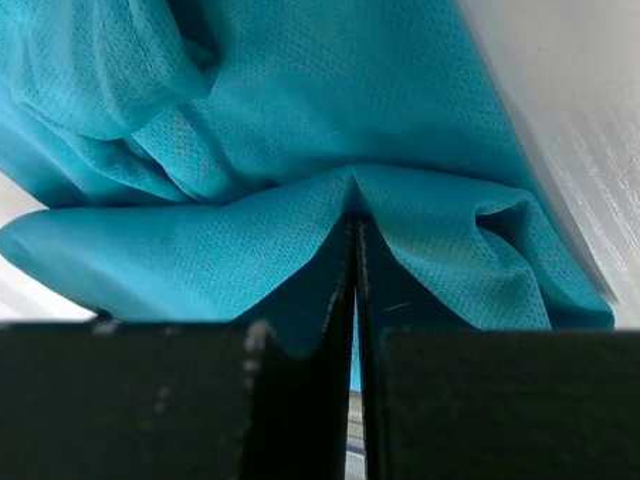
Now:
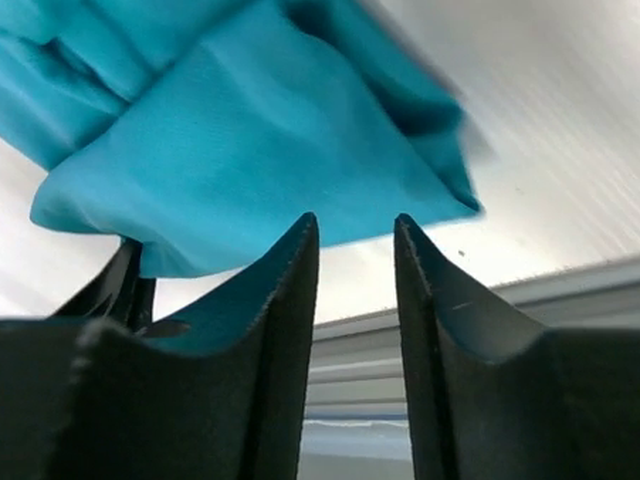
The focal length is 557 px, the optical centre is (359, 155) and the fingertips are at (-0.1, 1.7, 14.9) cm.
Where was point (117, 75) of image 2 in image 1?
[193, 178]
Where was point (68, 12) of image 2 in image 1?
[155, 114]
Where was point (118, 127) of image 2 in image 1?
[183, 222]
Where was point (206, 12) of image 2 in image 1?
[343, 153]
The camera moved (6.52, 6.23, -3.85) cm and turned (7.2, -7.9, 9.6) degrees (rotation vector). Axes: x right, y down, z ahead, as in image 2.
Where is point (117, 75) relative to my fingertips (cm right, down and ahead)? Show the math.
In image 1: (193, 178)
Lens distortion: small
Corrected for the turn = (193, 178) rotated by (-7.2, 7.9, -9.6) degrees = (283, 268)
Disparity in y = 268 - 75 = 193 px
Pixels from centre = 268 - 155 = 113 px
Depth = (focal length * move down - pixels from centre * move ahead) / disparity = (557 * 6.23 - 113 * (-3.85)) / 193 = (3470.11 - (-435.05)) / 193 = 3905.16 / 193 = 20.2 cm
Right of the camera = (x - centre x) * depth / focal length = (117 - 359) * 20.2 / 557 = -8.8 cm
Down from the camera = (y - centre y) * depth / focal length = (75 - 155) * 20.2 / 557 = -2.9 cm
Offset = (right, down, depth) - fingertips = (-8.8, -2.9, 20.2) - (-0.1, 1.7, 14.9) = (-8.7, -4.6, 5.3) cm
Between the fingers? no
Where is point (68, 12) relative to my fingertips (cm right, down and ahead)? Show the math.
In image 1: (155, 114)
Lens distortion: small
Corrected for the turn = (155, 114) rotated by (-7.2, 7.9, -9.6) degrees = (240, 211)
Disparity in y = 211 - 12 = 199 px
Pixels from centre = 211 - 155 = 56 px
Depth = (focal length * move down - pixels from centre * move ahead) / disparity = (557 * 6.23 - 56 * (-3.85)) / 199 = (3470.11 - (-215.6)) / 199 = 3685.71 / 199 = 18.5 cm
Right of the camera = (x - centre x) * depth / focal length = (68 - 359) * 18.5 / 557 = -9.7 cm
Down from the camera = (y - centre y) * depth / focal length = (12 - 155) * 18.5 / 557 = -4.7 cm
Offset = (right, down, depth) - fingertips = (-9.7, -4.7, 18.5) - (-0.1, 1.7, 14.9) = (-9.6, -6.4, 3.6) cm
Between the fingers? no
